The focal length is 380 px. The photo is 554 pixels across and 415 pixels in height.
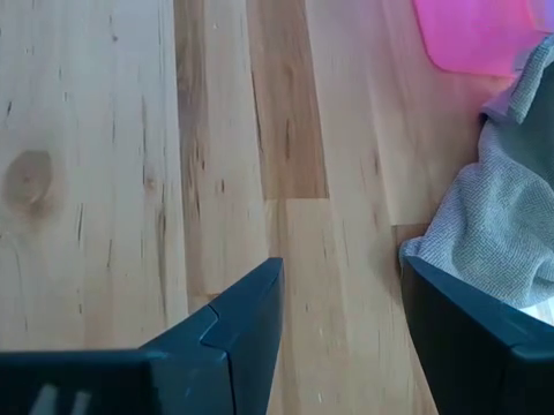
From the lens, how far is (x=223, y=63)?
22.5 cm

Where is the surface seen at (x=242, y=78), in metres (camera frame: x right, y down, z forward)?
(-0.020, -0.077, 0.227)

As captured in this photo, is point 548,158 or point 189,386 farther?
point 548,158

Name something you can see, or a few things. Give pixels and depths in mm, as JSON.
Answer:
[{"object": "grey towel", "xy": [546, 219], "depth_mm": 259}]

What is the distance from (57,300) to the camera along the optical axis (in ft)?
0.55

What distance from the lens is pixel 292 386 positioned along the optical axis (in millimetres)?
197

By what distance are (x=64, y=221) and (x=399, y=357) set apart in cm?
19.7

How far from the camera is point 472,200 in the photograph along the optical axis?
247mm

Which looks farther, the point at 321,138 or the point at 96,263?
the point at 321,138

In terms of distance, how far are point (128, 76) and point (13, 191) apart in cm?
7.8

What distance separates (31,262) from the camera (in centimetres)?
16.7

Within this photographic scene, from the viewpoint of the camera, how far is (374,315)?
0.737 ft

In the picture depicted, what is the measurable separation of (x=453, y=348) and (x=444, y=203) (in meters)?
0.20

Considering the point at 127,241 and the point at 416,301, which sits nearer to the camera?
the point at 416,301

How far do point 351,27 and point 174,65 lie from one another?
13.7 centimetres

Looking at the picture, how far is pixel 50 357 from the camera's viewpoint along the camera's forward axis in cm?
3.7

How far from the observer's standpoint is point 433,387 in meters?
0.08

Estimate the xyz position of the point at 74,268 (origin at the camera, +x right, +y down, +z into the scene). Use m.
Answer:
(-0.089, 0.027, 0.173)
